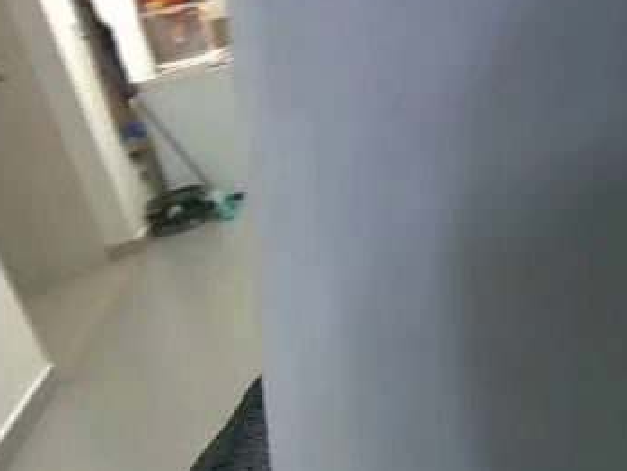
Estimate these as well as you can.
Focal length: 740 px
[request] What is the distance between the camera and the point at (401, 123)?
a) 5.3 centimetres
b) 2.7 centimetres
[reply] a
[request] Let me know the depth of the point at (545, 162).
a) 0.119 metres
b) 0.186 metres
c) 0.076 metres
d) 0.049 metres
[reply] d
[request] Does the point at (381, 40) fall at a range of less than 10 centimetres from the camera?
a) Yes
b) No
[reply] a
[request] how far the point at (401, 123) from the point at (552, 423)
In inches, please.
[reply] 1.0 inches
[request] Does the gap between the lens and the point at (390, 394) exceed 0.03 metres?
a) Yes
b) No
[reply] a
